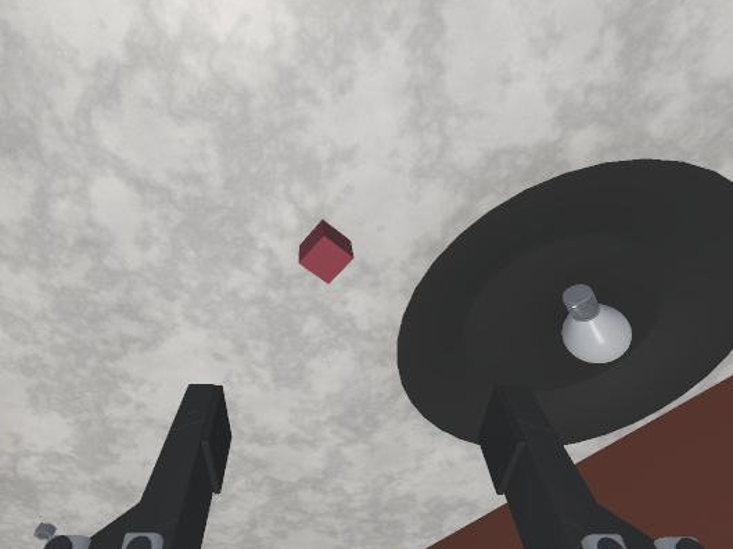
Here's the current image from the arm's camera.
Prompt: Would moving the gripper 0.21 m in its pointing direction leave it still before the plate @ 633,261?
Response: no

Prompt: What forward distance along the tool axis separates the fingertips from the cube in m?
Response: About 0.14 m, forward only.

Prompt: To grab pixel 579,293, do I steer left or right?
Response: Confirmed: right.

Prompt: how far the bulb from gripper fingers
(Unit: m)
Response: The fingertips are 0.22 m from the bulb.

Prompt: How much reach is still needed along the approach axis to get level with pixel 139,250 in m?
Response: Something like 0.15 m.

